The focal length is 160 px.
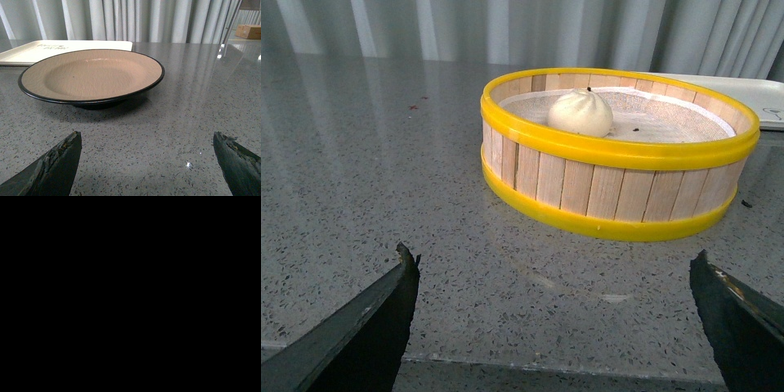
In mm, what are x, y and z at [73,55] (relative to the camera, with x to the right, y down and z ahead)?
(-118, -90, 331)

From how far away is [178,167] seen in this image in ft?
0.523

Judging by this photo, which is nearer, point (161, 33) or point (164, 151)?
point (164, 151)

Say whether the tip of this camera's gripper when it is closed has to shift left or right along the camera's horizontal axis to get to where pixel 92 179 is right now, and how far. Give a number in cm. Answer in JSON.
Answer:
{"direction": "left", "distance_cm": 4.3}

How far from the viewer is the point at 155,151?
17.8 centimetres

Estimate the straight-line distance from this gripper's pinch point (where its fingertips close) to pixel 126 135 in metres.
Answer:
0.102

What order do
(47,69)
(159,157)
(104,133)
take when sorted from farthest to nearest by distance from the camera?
(47,69) → (104,133) → (159,157)

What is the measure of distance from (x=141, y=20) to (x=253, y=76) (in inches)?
17.79

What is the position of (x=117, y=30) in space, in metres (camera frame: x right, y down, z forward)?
(-0.054, -0.284, 0.664)

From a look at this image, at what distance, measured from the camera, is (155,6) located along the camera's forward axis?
632 millimetres

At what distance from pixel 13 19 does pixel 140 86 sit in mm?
764

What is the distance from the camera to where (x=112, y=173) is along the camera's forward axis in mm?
154

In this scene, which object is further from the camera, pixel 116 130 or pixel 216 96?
pixel 216 96

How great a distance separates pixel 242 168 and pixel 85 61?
1.053 ft

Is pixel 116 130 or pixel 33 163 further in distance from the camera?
pixel 116 130

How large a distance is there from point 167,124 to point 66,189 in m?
0.161

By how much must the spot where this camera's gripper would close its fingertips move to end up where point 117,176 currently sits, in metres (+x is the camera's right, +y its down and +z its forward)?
(-0.021, 0.049, 0.051)

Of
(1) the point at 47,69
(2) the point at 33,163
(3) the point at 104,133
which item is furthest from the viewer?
(1) the point at 47,69

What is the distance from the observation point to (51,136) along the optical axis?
0.650 ft

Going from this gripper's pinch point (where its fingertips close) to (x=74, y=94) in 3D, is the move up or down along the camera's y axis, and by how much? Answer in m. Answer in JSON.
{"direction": "up", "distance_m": 0.031}

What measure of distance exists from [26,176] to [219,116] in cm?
24.3

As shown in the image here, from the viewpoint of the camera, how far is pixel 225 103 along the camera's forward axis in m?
0.266

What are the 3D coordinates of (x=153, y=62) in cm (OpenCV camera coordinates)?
(4.2, -7.0, 30.0)

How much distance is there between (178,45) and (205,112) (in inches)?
19.00

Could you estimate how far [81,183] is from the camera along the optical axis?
5.74 inches

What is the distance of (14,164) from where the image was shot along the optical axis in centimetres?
16.2

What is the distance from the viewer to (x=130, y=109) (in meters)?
0.249
